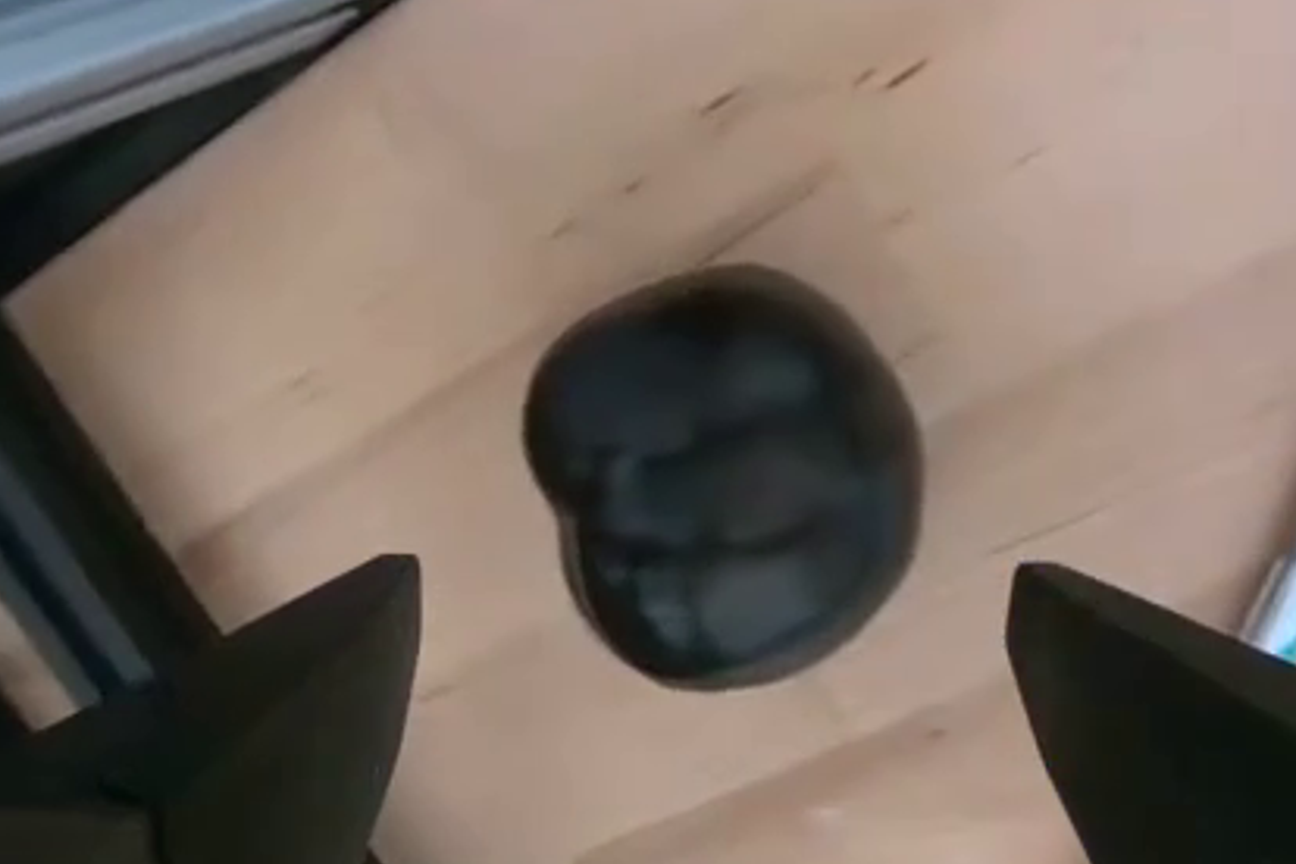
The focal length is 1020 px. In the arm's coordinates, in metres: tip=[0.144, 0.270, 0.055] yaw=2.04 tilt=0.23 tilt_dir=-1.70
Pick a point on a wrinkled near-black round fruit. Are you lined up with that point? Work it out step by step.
Wrinkled near-black round fruit: pixel (721, 474)
Spot straight below the gripper: (744, 551)
Offset right in the picture ≈ -0.002 m
Offset up in the picture ≈ 0.009 m
Picture right, in the arm's axes = (cos(yaw), sin(yaw)) = (cos(2.04), sin(2.04)) = (-0.452, 0.892)
Picture up, in the arm's axes = (-sin(yaw), cos(yaw)) = (-0.892, -0.452)
Move = offset right * picture right + offset up * picture up = -0.002 * (-0.452, 0.892) + 0.009 * (-0.892, -0.452) = (-0.007, -0.006) m
Goal = tip + move = (0.144, 0.270) + (-0.007, -0.006) = (0.137, 0.264) m
Distance to move = sqrt((-0.007)^2 + (-0.006)^2) = 0.009 m
Lined up (within 0.02 m)? 0.009 < 0.02, so yes
